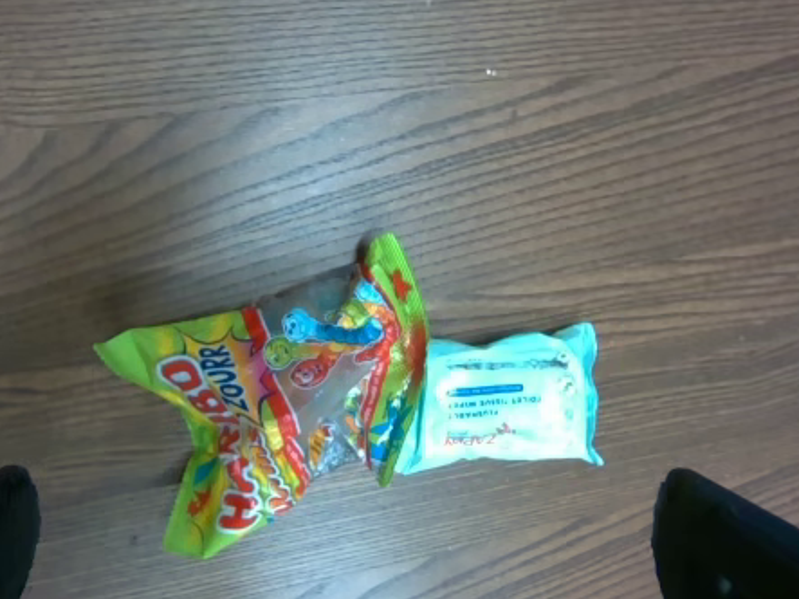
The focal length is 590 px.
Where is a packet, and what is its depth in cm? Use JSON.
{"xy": [509, 392], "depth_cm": 33.4}
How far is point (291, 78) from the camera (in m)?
0.32
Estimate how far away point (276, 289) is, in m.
0.33
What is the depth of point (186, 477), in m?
0.33
